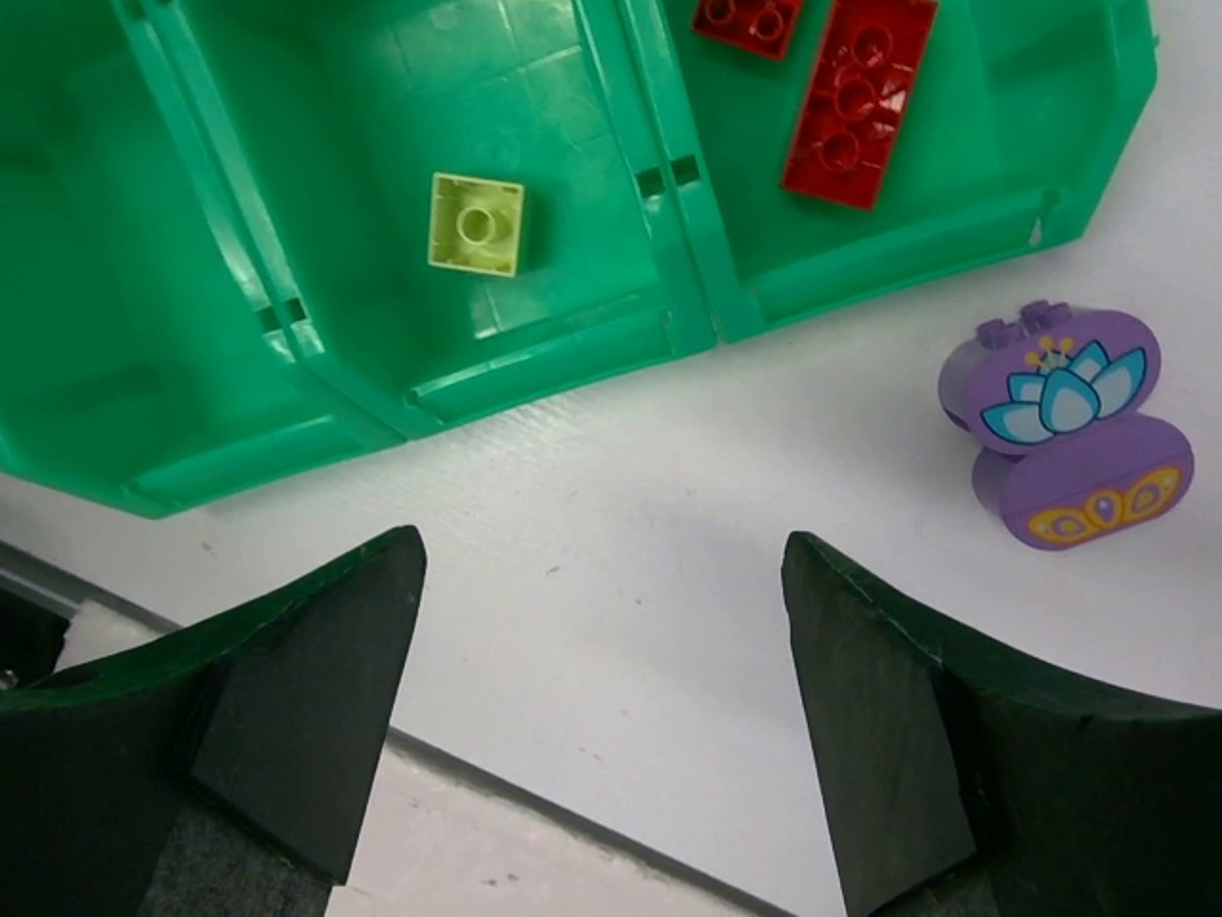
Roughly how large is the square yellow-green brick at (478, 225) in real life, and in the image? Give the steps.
Real size: about 3.3 cm
Edges: (429, 220), (521, 230)
Size in pixels = sqrt((521 - 429)^2 + (230 - 220)^2) = 93 px
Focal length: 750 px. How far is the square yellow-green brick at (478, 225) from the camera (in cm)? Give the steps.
Distance from the camera = focal length * real size / size in pixels = 750 * 3.3 / 93 = 26.6 cm
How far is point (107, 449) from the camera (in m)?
0.28
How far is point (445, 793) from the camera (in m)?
0.35
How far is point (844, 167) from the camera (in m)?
0.24
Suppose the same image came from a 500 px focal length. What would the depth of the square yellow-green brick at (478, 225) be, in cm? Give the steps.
Distance from the camera = focal length * real size / size in pixels = 500 * 3.3 / 93 = 17.7 cm
